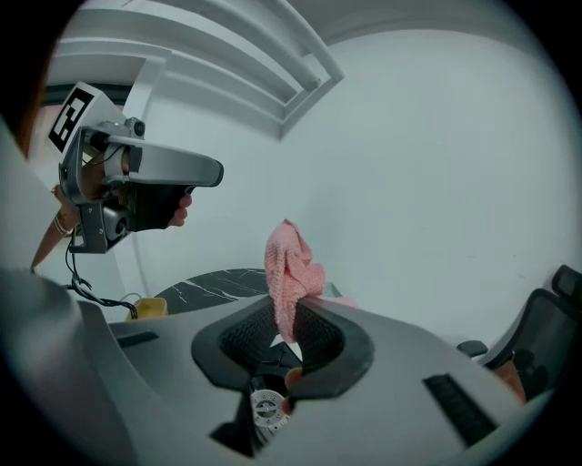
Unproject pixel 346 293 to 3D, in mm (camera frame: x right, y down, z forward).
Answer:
(343, 383, 747)

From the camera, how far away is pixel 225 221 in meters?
0.838

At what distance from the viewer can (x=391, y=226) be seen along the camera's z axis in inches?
22.81

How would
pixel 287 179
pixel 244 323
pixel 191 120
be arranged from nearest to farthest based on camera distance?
pixel 244 323, pixel 191 120, pixel 287 179

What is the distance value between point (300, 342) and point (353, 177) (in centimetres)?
78.5

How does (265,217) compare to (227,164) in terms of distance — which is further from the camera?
(265,217)

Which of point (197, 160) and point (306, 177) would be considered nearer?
point (197, 160)

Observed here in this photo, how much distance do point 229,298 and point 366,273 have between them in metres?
0.678

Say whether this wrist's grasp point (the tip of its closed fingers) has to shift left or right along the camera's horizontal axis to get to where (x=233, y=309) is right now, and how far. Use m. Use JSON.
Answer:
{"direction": "left", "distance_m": 0.027}

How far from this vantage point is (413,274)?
0.511 meters

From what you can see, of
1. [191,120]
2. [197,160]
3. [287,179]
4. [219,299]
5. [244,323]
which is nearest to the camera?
[244,323]

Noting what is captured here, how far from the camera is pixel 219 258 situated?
0.826 metres

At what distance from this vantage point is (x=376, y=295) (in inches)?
24.73

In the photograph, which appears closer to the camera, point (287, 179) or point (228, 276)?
point (228, 276)

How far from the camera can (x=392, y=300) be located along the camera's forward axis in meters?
0.571

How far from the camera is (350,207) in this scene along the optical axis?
0.713 meters

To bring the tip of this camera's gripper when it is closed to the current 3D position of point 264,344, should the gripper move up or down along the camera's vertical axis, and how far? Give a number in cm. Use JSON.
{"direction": "down", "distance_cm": 3.0}

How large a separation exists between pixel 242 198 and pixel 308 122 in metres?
0.732

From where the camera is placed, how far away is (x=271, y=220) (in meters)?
1.081

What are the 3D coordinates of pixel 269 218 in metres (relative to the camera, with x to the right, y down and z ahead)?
(-0.150, -0.084, 1.067)

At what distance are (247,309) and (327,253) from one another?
2.608 ft

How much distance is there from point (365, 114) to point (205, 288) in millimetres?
1207

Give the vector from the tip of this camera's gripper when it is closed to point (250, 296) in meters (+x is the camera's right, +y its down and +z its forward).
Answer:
(-0.147, 0.216, 0.406)

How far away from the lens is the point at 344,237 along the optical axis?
0.747 m

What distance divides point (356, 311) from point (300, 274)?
0.047m

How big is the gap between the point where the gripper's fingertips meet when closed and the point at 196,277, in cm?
64.6

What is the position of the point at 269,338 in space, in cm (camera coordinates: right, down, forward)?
(-1.5, 8.4, 9.0)
